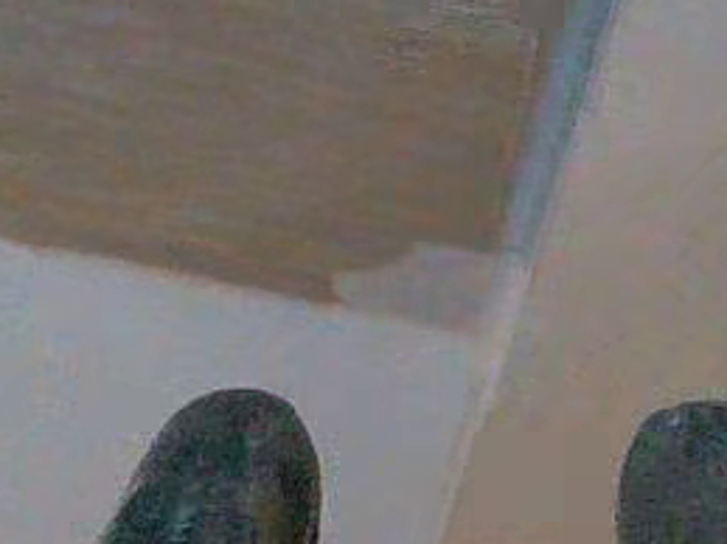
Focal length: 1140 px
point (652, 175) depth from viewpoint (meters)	0.265
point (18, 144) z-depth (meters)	0.286
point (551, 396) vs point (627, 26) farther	point (551, 396)
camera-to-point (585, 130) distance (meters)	0.260
